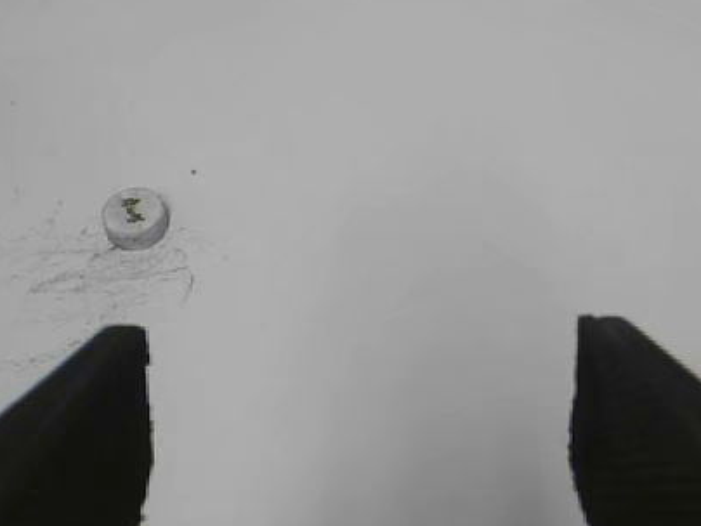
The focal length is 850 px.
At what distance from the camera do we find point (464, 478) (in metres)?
0.342

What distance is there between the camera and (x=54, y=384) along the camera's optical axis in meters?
0.100

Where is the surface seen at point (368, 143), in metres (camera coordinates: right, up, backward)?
(0.009, 0.061, -0.433)

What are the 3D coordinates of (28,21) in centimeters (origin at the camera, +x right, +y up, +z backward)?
(-18.1, 13.6, -48.1)

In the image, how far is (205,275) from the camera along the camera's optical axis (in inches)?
15.41

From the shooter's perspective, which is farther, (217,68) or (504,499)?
(217,68)

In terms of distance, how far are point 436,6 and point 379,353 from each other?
0.739 feet

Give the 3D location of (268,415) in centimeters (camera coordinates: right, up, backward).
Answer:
(-3.4, -6.2, -35.6)

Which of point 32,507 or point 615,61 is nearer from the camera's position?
point 32,507

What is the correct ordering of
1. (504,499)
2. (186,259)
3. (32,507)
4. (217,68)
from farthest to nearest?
(217,68), (186,259), (504,499), (32,507)

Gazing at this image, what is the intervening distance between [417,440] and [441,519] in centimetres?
3.2

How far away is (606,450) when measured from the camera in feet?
0.352

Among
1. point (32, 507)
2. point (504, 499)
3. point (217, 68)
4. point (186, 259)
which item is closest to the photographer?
point (32, 507)

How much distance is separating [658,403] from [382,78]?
1.255 ft

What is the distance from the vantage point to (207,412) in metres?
0.357

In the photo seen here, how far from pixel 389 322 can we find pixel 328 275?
36 millimetres

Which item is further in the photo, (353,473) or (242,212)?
(242,212)

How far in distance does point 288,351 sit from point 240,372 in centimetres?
2.2

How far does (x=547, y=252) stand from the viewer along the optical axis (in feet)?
1.303

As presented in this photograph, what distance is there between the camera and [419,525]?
13.09 inches

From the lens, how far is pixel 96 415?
99 mm

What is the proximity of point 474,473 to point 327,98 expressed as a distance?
21.1cm

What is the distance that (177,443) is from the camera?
0.350 metres
